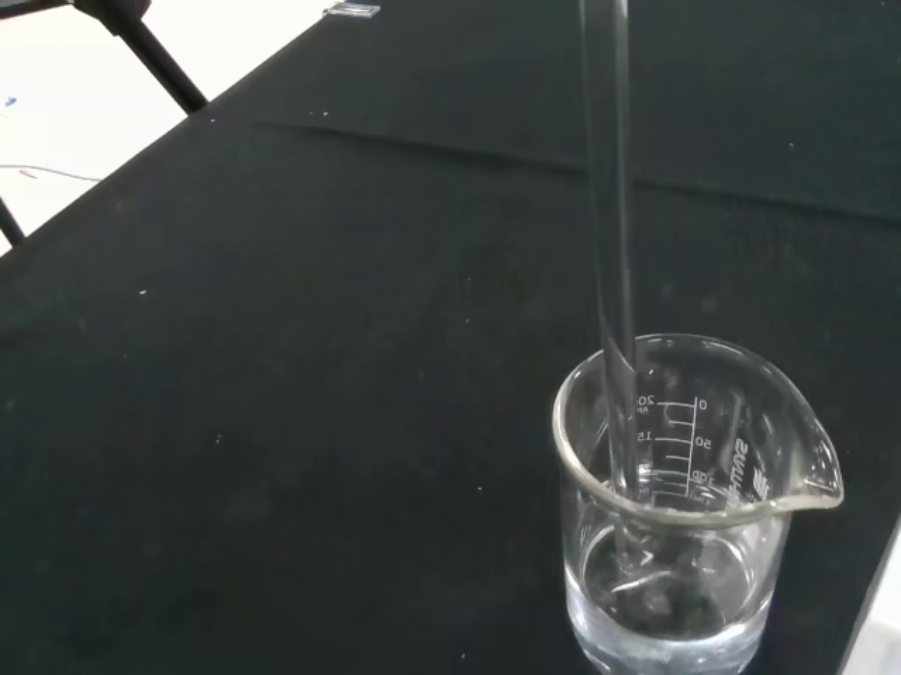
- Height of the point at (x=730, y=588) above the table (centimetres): 4.2
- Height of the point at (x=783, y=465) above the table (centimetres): 7.7
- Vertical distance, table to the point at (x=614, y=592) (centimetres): 3.6
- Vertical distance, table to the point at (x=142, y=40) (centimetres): 4.5
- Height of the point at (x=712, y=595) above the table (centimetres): 4.0
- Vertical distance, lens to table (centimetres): 27.5
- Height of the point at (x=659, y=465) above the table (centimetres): 4.2
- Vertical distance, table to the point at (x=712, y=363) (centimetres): 9.0
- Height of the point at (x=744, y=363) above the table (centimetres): 9.4
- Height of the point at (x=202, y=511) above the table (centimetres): 0.0
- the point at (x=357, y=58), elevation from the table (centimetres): 0.0
